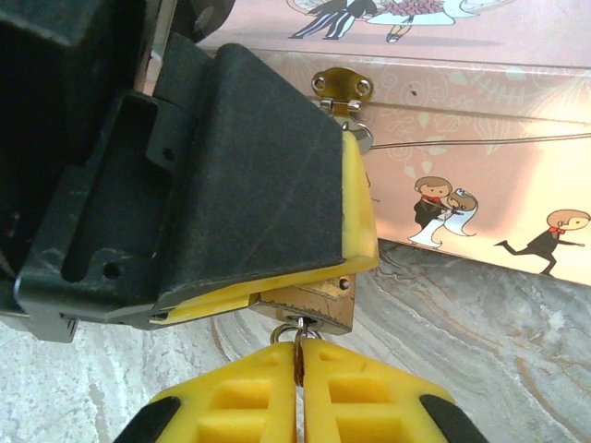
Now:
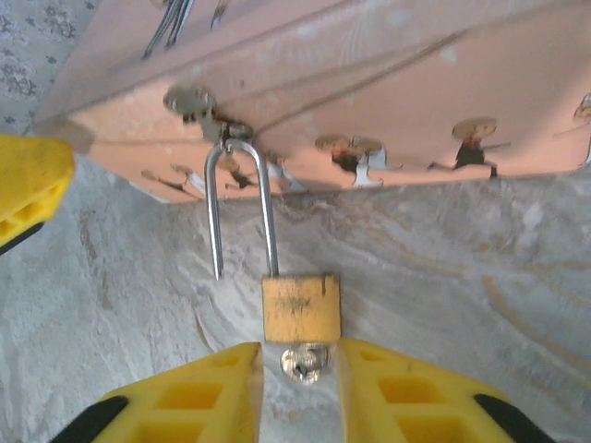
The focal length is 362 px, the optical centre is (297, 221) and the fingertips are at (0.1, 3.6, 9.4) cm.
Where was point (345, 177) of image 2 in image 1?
[409, 229]
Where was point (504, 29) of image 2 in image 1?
out of view
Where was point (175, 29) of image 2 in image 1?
[334, 32]
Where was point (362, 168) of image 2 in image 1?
[435, 224]
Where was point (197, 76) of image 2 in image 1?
[373, 68]
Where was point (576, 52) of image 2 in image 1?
out of view
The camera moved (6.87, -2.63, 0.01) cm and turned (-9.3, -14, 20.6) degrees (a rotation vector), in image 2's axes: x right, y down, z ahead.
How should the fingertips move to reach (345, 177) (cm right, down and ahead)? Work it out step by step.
Match in image 1: (409, 229)
Lens distortion: small
Without the rotation = (409, 229) rotated by (9.3, 14, -20.6) degrees = (501, 105)
Shift in x = 501 - 345 = 156 px
Pixels from centre = 501 - 297 = 204 px
Depth = (focal length * move right - pixels from centre * move ahead) / shift = (362 * 6.87 - 204 * 0.01) / 156 = (2486.94 - 2.04) / 156 = 2484.9 / 156 = 15.9 cm
Right of the camera = (x - centre x) * depth / focal length = (345 - 297) * 15.9 / 362 = 2.1 cm
Down from the camera = (y - centre y) * depth / focal length = (177 - 221) * 15.9 / 362 = -1.9 cm
Offset = (right, down, depth) - fingertips = (2.1, -1.9, 15.9) - (0.1, 3.6, 9.4) = (2.0, -5.5, 6.5) cm
Between the fingers? no
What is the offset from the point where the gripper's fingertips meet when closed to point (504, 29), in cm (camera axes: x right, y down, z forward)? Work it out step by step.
Match in image 1: out of view, so can't triangulate
Depth by eye ~ 8.0 cm
Right of the camera = (x - centre x) * depth / focal length = (504 - 297) * 8.0 / 362 = 4.6 cm
Down from the camera = (y - centre y) * depth / focal length = (29 - 221) * 8.0 / 362 = -4.2 cm
Offset = (right, down, depth) - fingertips = (4.6, -4.2, 8.0) - (0.1, 3.6, 9.4) = (4.5, -7.8, -1.4) cm
Between the fingers? no
